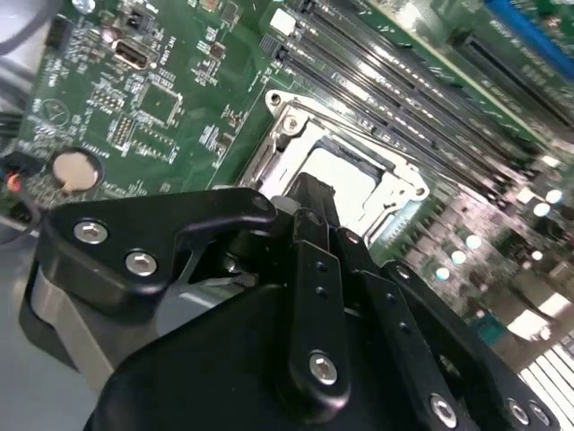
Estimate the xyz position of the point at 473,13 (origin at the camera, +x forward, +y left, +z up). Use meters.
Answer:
(0.160, -0.086, 0.091)

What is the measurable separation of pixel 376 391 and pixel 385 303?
0.025m

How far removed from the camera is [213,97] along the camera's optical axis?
168 mm

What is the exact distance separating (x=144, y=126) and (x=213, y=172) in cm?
4.0

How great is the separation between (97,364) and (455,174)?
0.188 m

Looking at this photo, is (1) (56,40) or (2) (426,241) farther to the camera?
(2) (426,241)

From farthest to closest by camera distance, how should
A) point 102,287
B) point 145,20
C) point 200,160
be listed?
point 200,160
point 145,20
point 102,287

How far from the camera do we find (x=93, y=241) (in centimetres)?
7.1

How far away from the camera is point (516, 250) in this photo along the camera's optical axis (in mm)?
214

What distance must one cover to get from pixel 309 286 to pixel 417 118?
12.8 centimetres

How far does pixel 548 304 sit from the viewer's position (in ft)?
0.684

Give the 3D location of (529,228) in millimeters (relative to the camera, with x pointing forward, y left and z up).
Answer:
(217, -150, -10)

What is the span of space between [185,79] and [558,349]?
0.841ft

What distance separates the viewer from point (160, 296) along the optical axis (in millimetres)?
71

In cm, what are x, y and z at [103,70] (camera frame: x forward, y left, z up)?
(15.9, 8.2, 6.4)

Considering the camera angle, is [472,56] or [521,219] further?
[521,219]

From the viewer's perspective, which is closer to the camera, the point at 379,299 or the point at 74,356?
the point at 74,356

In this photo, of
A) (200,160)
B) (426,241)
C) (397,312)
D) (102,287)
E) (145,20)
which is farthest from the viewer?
(426,241)

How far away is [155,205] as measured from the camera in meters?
0.091

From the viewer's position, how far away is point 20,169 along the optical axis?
162 millimetres

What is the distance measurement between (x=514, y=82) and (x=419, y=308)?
0.128 metres

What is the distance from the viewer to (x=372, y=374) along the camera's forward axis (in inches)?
3.02

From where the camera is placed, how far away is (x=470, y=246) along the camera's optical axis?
209 millimetres
